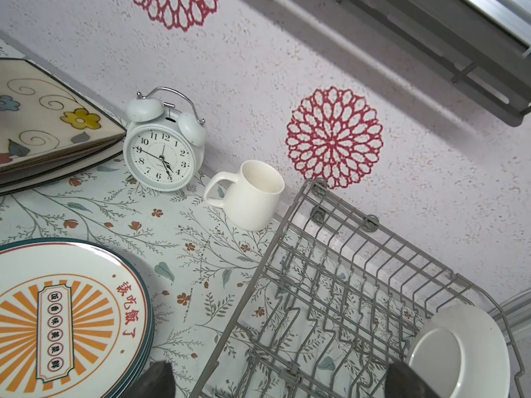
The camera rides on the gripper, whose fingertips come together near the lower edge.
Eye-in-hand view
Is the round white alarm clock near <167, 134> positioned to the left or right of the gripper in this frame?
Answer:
left
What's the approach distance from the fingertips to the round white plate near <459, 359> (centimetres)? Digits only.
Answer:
15.2
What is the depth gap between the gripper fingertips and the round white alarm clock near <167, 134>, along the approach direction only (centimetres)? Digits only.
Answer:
34.7
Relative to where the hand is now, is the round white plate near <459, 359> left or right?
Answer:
right
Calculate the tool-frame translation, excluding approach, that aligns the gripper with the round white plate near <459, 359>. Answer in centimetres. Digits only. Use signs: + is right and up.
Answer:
20.1, -17.9
